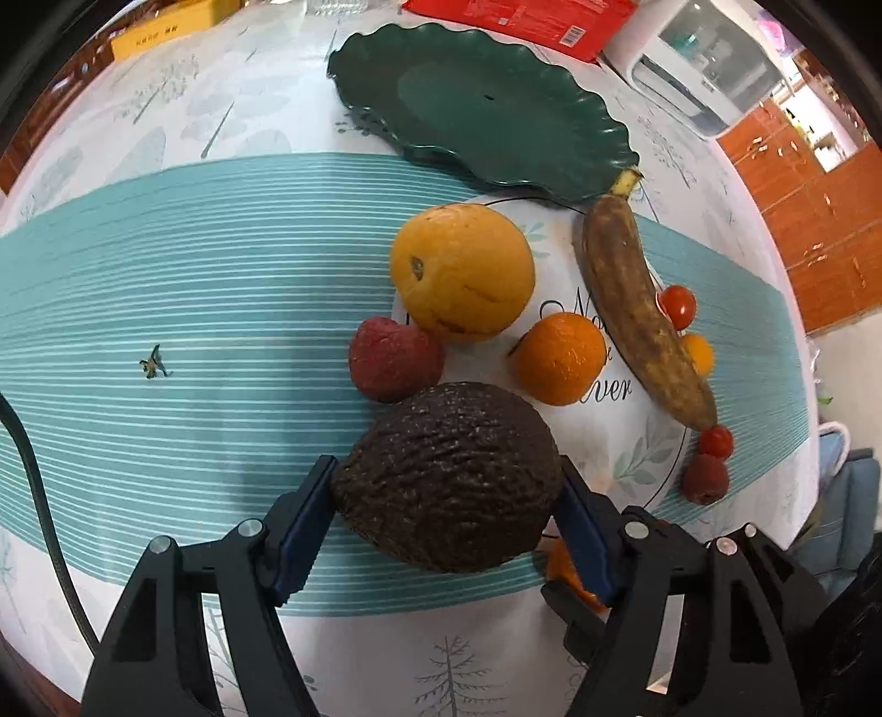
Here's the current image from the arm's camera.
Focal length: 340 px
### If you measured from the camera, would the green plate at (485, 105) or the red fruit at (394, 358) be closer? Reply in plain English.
Depth-wise, of the green plate at (485, 105) and the red fruit at (394, 358), the nearer is the red fruit.

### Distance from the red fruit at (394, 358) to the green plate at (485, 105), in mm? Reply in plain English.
distance from the green plate at (485, 105) to the red fruit at (394, 358) is roughly 210 mm

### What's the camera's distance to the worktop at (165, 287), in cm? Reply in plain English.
The depth of the worktop at (165, 287) is 11.7 cm.

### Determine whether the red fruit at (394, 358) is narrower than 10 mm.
no

